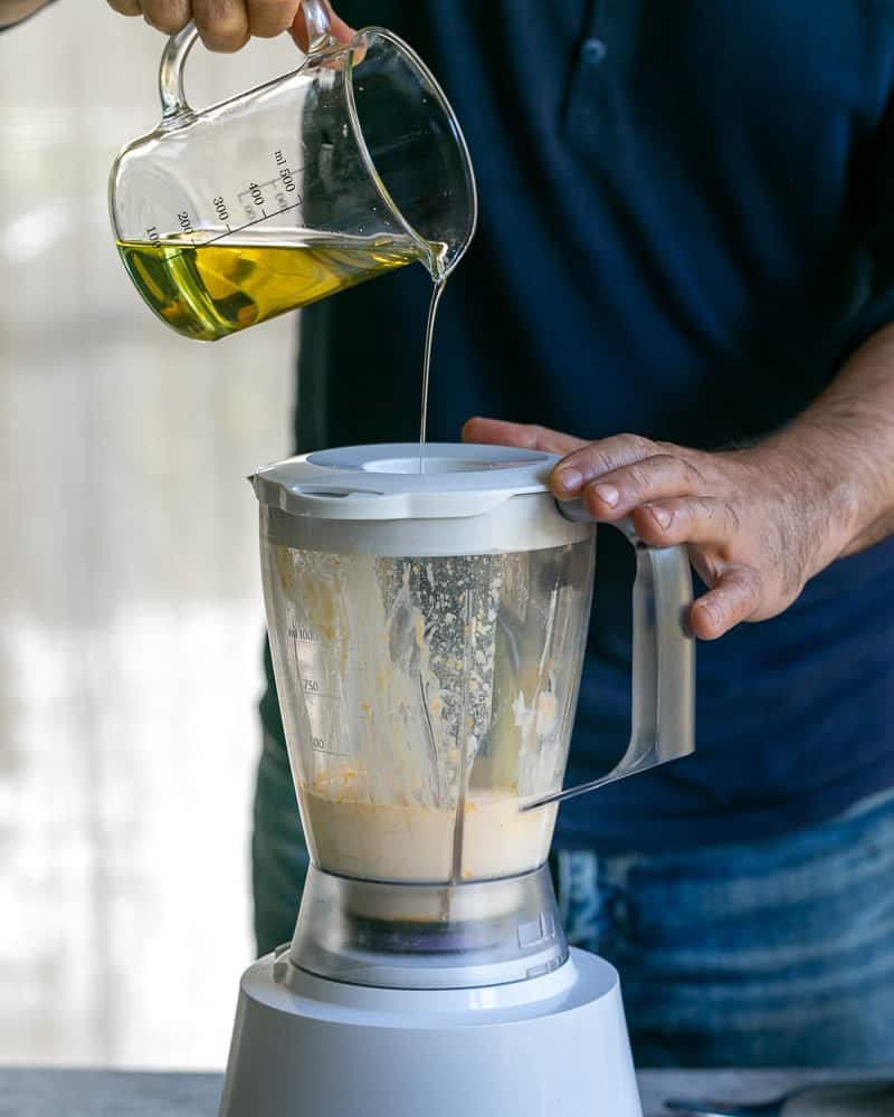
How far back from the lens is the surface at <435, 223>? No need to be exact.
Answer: ~1006mm
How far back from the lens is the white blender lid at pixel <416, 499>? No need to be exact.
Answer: ~922mm
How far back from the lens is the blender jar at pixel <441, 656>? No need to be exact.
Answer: ~979mm
